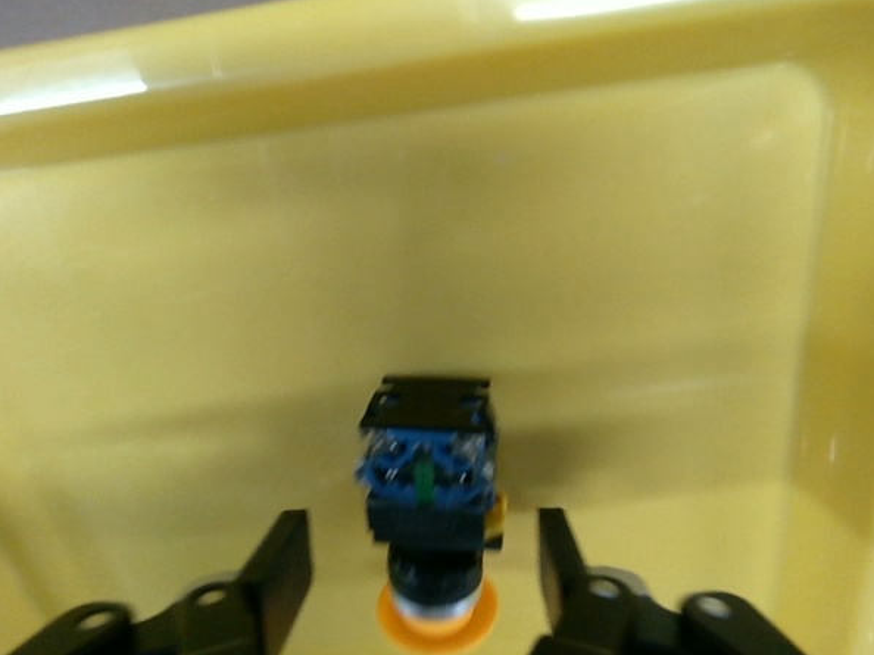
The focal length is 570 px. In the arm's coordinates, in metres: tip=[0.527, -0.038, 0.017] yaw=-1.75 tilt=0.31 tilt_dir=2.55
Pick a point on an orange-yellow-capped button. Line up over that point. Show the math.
Orange-yellow-capped button: at (427, 467)
Where the gripper would land: (423, 536)
Error right in the picture ≈ 0.003 m
Error up in the picture ≈ 0.028 m
Picture right, in the arm's axes = (cos(yaw), sin(yaw)) = (cos(-1.75), sin(-1.75)) = (-0.178, -0.984)
Picture up, in the arm's axes = (-sin(yaw), cos(yaw)) = (0.984, -0.178)
Move = error right * picture right + error up * picture up = 0.003 * (-0.178, -0.984) + 0.028 * (0.984, -0.178) = (0.027, -0.008) m
Goal = tip + move = (0.527, -0.038) + (0.027, -0.008) = (0.554, -0.046) m
Distance to move = sqrt(0.027^2 + (-0.008)^2) = 0.028 m
Lined up to begin with (within 0.02 m)? 0.028 >= 0.02, so no
